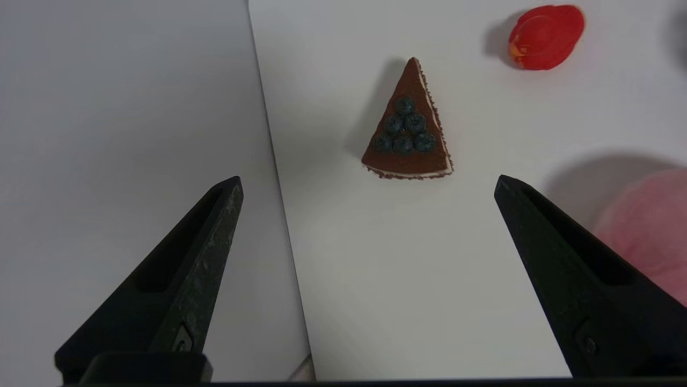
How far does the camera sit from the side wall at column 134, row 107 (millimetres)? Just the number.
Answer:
227
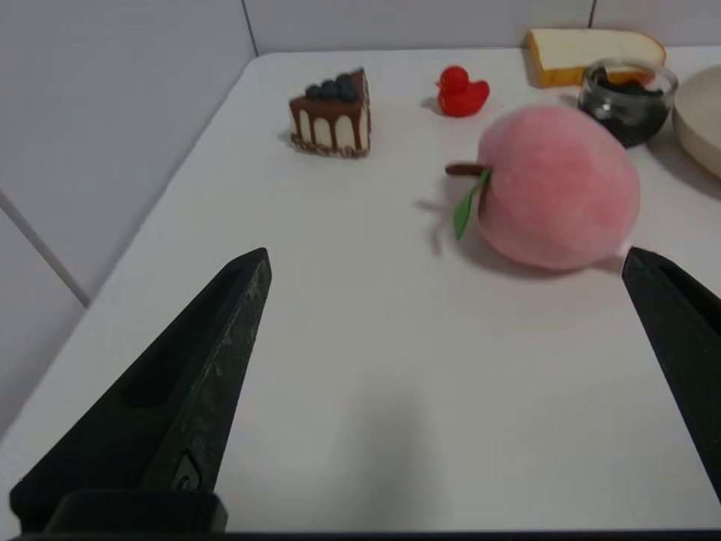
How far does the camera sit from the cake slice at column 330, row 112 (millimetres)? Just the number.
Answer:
412
